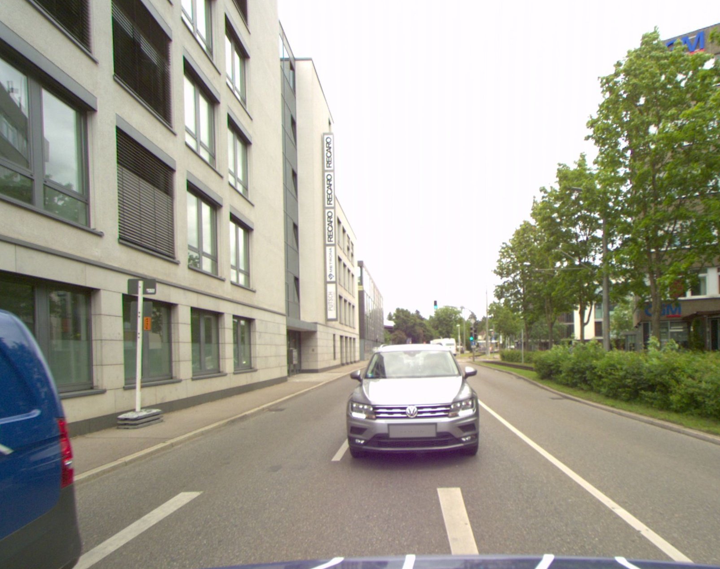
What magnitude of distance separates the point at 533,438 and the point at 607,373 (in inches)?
196

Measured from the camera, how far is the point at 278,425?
378 inches

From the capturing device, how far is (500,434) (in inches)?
281

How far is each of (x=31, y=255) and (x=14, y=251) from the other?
0.88 ft

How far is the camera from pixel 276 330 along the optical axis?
1898 centimetres

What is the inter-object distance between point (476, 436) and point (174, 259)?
9.53 meters

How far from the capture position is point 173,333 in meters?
11.3

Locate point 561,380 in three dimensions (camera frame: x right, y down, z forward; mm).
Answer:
(7598, 3512, 14151)

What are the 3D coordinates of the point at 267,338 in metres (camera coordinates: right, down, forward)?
(-3.78, 2.32, 17.71)

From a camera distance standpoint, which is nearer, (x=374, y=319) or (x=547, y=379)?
(x=547, y=379)

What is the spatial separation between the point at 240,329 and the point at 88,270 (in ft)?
24.0

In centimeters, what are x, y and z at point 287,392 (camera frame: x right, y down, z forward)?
(-275, 425, 1603)

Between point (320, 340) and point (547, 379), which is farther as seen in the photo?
point (320, 340)

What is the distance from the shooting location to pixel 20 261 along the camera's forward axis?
732cm

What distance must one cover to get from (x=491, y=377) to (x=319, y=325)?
11.8 metres

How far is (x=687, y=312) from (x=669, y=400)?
853 inches

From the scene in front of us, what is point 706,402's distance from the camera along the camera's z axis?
6350mm

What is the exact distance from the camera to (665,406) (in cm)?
776

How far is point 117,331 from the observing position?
9184mm

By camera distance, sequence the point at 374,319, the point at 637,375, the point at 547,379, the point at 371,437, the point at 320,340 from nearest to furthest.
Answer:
the point at 371,437, the point at 637,375, the point at 547,379, the point at 320,340, the point at 374,319

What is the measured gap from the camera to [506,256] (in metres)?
40.4

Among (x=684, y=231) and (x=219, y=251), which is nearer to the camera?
(x=219, y=251)

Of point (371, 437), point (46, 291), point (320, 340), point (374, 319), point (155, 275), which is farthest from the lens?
point (374, 319)
